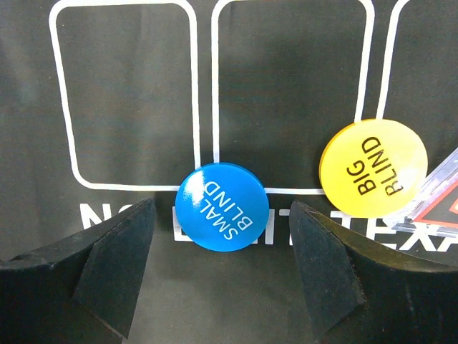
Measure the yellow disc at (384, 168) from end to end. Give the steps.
Physical span ≈ 5.0 cm
Edge pixels: (320, 168), (426, 168)
Span in pixels = 426 − 320 = 106 px
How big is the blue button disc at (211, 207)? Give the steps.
Physical span ≈ 4.9 cm
Edge pixels: (175, 207), (268, 207)
Span in pixels = 268 − 175 = 93 px
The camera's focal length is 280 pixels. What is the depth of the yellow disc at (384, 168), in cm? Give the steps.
Depth = focal length × physical span ÷ span in pixels = 280 × 5.0 ÷ 106 = 13.2 cm
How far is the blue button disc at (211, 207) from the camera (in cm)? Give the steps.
Depth = focal length × physical span ÷ span in pixels = 280 × 4.9 ÷ 93 = 14.8 cm
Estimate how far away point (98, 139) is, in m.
0.15
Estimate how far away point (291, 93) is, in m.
0.13
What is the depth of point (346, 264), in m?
0.08
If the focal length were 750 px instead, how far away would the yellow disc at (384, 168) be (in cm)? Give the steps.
Depth = focal length × physical span ÷ span in pixels = 750 × 5.0 ÷ 106 = 35.4 cm
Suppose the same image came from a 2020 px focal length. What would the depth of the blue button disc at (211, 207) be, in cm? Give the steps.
Depth = focal length × physical span ÷ span in pixels = 2020 × 4.9 ÷ 93 = 106.4 cm
